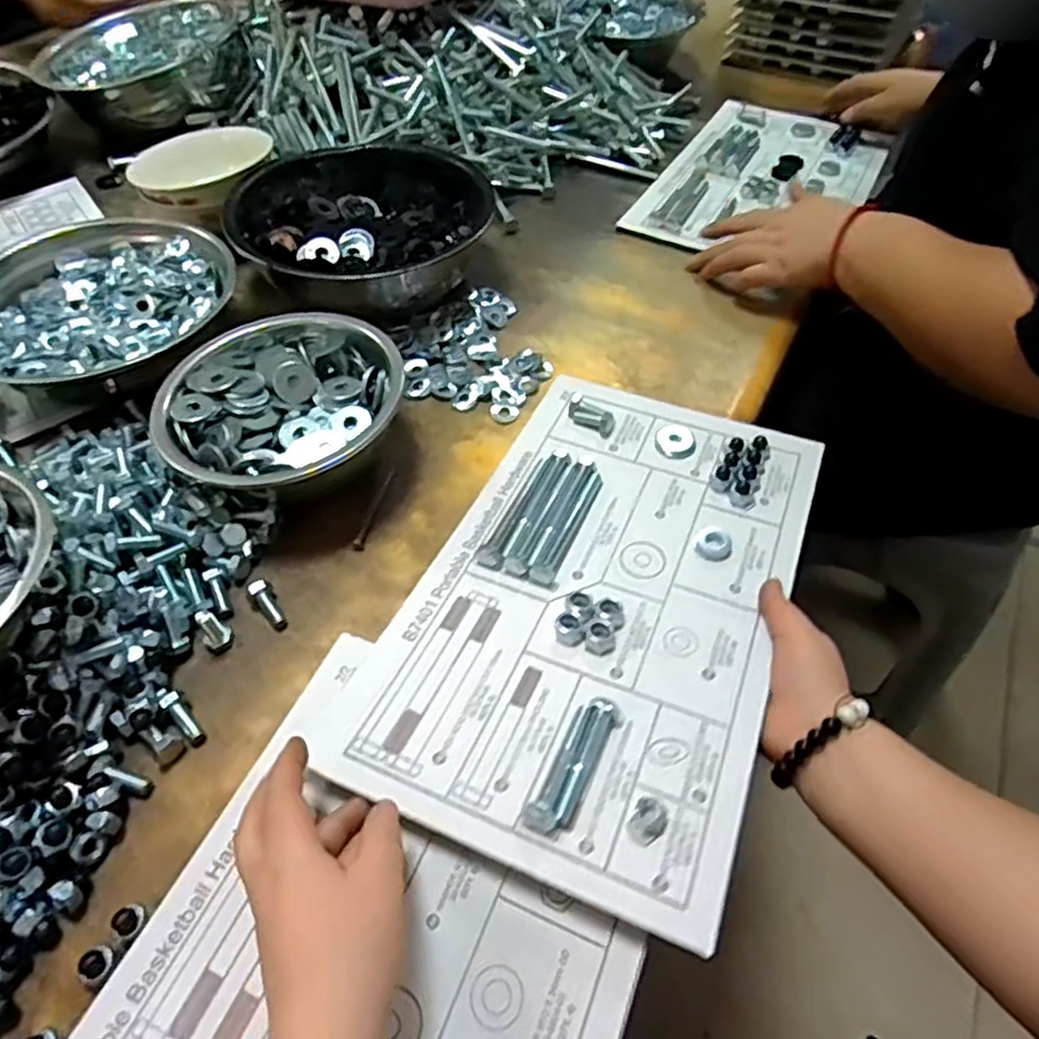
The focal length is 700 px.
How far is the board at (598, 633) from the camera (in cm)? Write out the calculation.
Endpoints: (740, 421), (528, 878)
Real size: about 33.3 cm
Apparent size = sqrt((740 - 528)^2 + (878 - 421)^2) = 504 px
Distance from the camera = focal length * real size / apparent size = 700 * 33.3 / 504 = 46.2 cm
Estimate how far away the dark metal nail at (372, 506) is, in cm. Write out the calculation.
Endpoints: (391, 468), (355, 552)
Real size: about 6.7 cm
Apparent size = sqrt((391 - 355)^2 + (552 - 468)^2) = 91 px
Distance from the camera = focal length * real size / apparent size = 700 * 6.7 / 91 = 51.5 cm
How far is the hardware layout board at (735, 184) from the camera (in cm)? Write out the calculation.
Endpoints: (615, 225), (885, 144)
Real size: about 33.3 cm
Apparent size = sqrt((885 - 615)^2 + (225 - 144)^2) = 282 px
Distance from the camera = focal length * real size / apparent size = 700 * 33.3 / 282 = 82.7 cm
